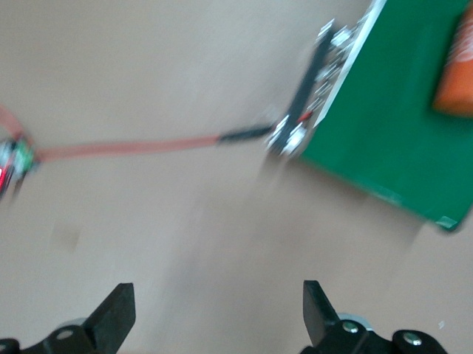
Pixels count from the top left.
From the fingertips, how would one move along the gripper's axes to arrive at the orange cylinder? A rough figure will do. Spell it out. right by seventeen centimetres, up by twelve centimetres and forward by six centimetres
